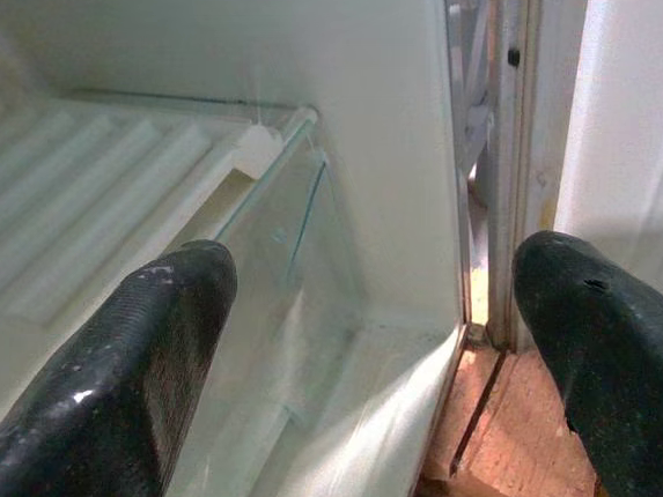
Q: I need to know which is nearer the camera, the point at (233, 173) or the point at (442, 234).
A: The point at (233, 173)
Q: Identify whichever of the point at (561, 192) and the point at (220, 170) lies farther from the camera.
A: The point at (561, 192)
Q: Range to the point at (273, 44), in cm? Roughly is fine. Spell it out.
A: Twenty-five centimetres
Q: does the point at (626, 247) sit closer to the lens than the point at (184, 320) does
A: No
